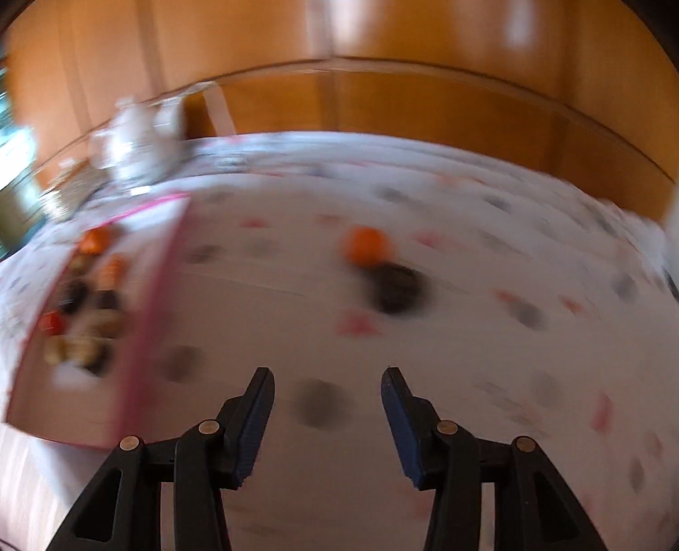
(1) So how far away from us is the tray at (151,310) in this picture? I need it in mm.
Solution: about 181 mm
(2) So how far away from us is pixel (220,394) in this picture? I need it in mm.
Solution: about 155 mm
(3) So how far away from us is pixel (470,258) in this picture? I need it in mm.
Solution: about 249 mm
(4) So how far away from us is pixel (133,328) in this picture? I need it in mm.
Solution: about 187 mm
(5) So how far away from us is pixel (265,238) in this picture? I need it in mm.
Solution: about 268 mm
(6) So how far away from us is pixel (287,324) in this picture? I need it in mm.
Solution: about 197 mm
